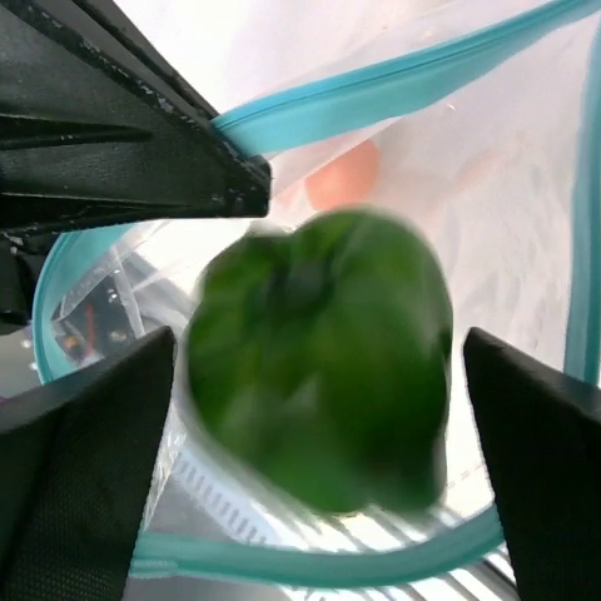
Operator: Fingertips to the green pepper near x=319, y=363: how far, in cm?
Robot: 2 centimeters
